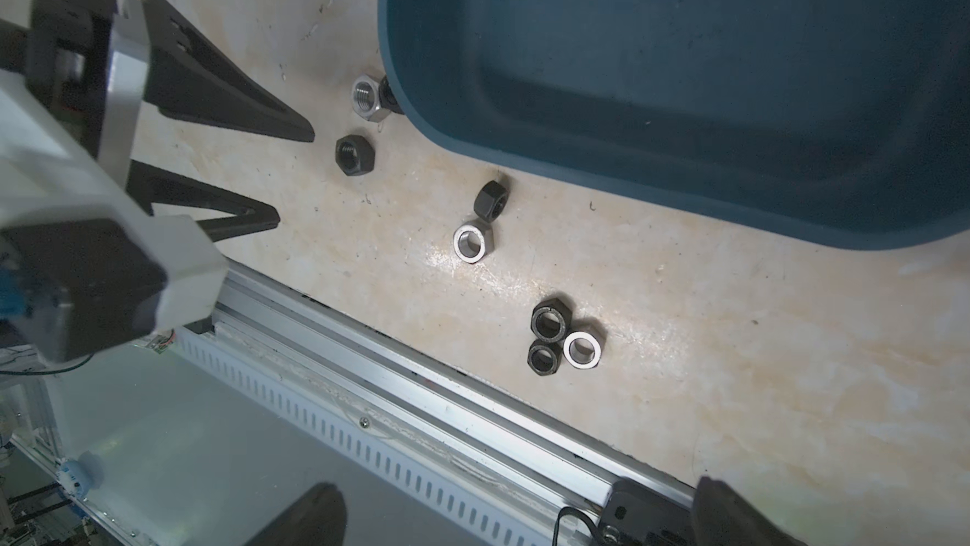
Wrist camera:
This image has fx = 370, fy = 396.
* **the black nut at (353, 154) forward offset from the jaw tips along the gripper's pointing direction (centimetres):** 21
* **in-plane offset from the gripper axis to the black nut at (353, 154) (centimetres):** 12 left, 4 up
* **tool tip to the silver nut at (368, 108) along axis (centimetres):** 21
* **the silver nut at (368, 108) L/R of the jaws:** left
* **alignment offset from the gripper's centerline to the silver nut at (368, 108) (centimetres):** 11 left, 7 up
